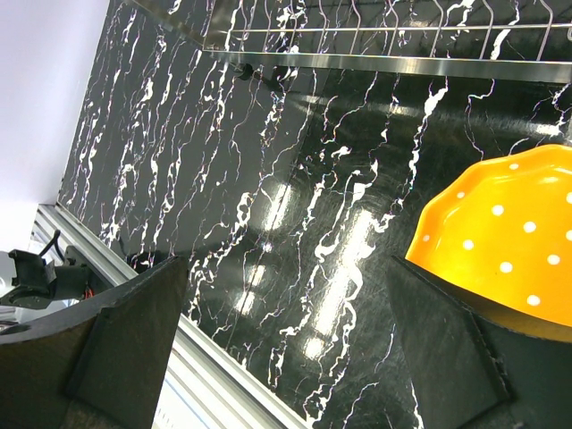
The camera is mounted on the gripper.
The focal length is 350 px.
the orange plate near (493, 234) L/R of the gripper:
right
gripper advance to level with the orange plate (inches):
3.5
